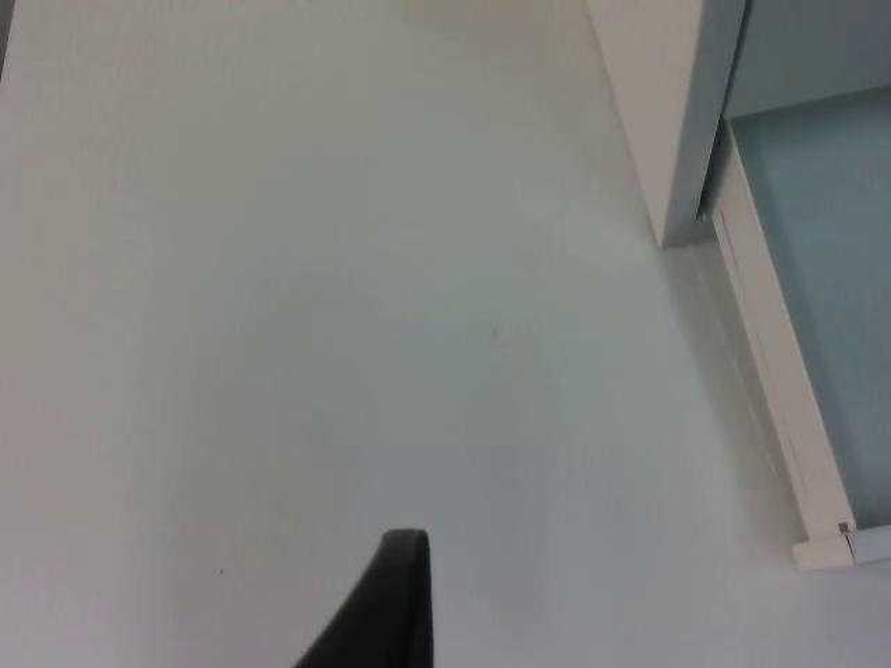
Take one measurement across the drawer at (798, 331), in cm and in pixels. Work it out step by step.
Actual size ~ 19.4 cm
Opposite edges: (798, 106), (798, 560)
Size in the image = 560 - 106 = 454 px
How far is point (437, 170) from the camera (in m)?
0.488
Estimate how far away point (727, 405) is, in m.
0.409
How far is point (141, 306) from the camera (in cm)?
47.9
